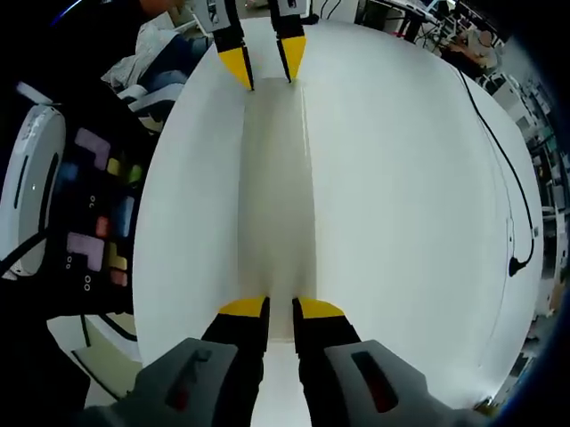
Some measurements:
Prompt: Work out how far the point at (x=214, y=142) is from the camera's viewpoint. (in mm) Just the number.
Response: 178

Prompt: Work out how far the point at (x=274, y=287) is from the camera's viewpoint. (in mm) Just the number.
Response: 124

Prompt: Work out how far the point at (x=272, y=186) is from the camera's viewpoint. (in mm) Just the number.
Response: 136

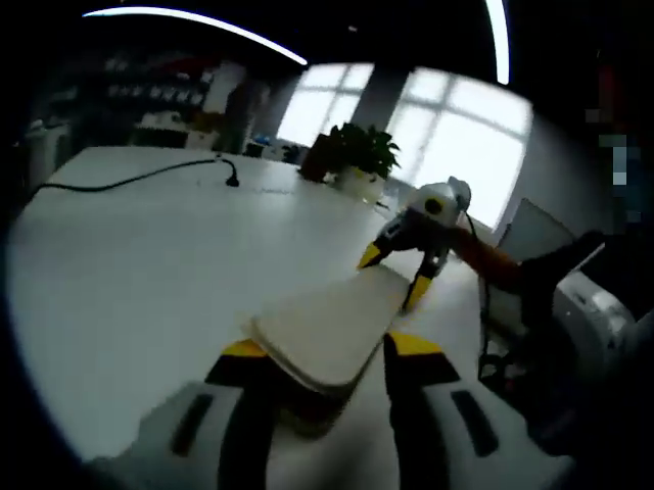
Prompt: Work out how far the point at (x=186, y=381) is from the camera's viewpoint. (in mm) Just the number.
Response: 85

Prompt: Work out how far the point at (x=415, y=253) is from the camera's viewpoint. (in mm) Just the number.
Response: 459

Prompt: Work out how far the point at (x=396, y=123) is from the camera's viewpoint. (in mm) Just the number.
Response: 2506

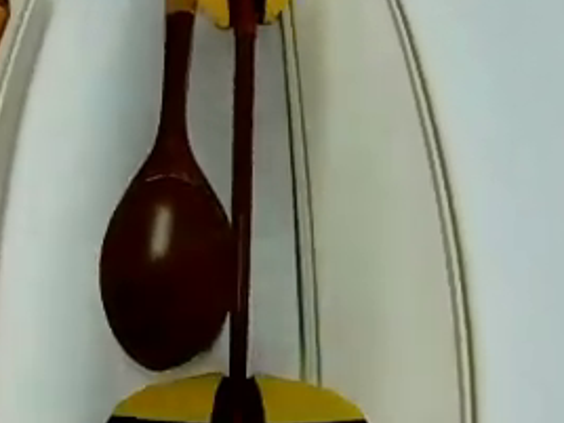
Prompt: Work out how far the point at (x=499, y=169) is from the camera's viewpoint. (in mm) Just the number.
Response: 157

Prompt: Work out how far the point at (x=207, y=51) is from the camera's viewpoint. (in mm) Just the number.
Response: 164

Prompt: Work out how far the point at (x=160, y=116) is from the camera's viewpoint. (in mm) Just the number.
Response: 145

